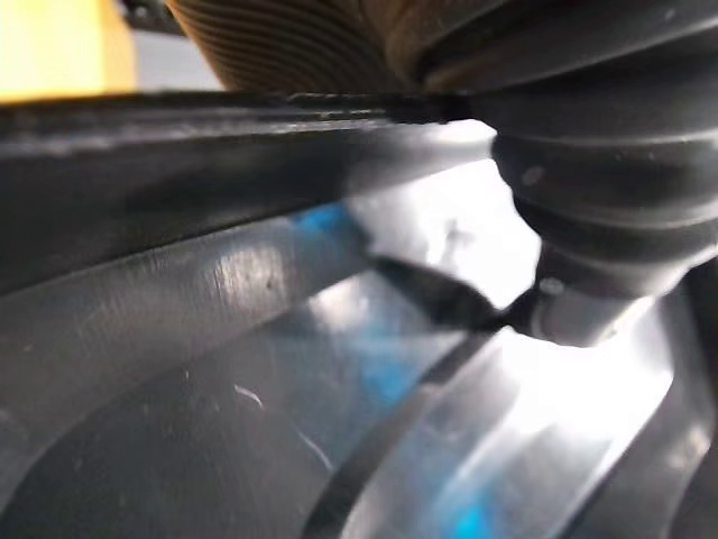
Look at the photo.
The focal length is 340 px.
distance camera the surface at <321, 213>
77 millimetres.
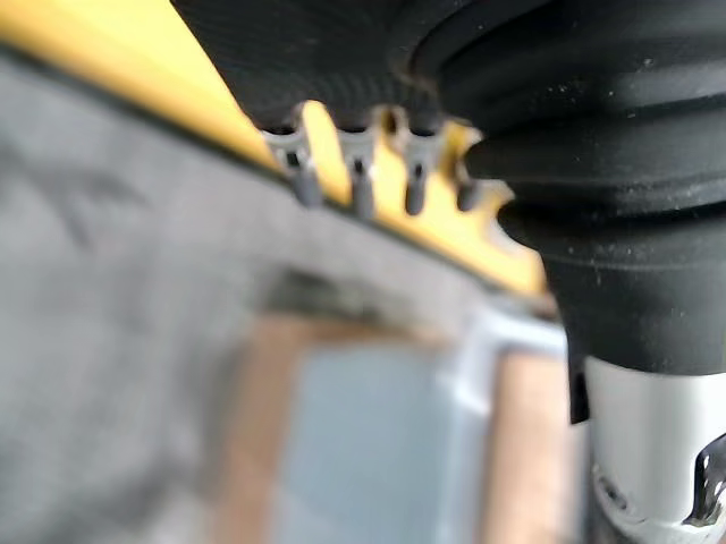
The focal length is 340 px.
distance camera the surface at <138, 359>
521 millimetres.
